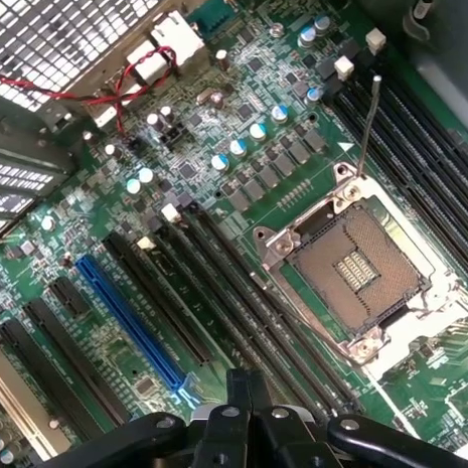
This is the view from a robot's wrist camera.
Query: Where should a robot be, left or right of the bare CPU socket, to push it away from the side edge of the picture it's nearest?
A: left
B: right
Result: B: right
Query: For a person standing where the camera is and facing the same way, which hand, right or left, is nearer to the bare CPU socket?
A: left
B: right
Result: B: right
